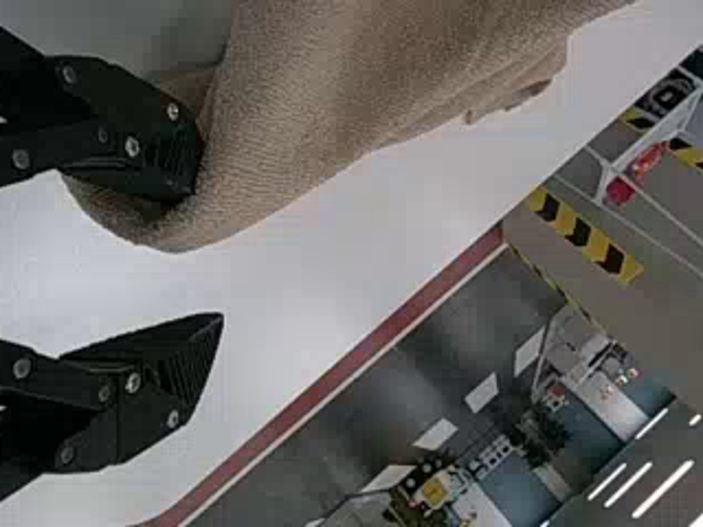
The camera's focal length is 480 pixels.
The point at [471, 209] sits 53.5 cm from the camera.
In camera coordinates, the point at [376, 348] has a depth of 303.4 cm.
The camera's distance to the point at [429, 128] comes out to 37.0 cm.
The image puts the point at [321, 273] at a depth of 43.8 cm.
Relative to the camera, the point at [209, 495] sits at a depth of 303.1 cm.
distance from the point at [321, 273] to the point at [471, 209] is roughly 20.2 cm
